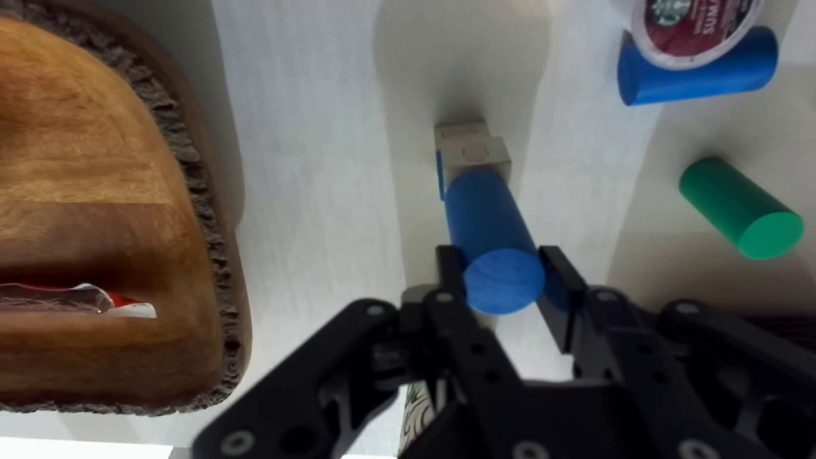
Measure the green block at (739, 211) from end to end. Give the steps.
True size ~ 6.5 cm
Opposite edges: (684, 171), (790, 249)
Apparent size = sqrt((790 - 684)**2 + (249 - 171)**2) = 132 px
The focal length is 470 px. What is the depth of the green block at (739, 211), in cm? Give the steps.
Depth = focal length * true size / apparent size = 470 * 6.5 / 132 = 23.1 cm
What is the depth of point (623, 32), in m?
0.227
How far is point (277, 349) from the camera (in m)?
0.351
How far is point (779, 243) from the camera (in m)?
0.223
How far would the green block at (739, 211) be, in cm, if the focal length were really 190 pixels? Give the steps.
Depth = focal length * true size / apparent size = 190 * 6.5 / 132 = 9.4 cm
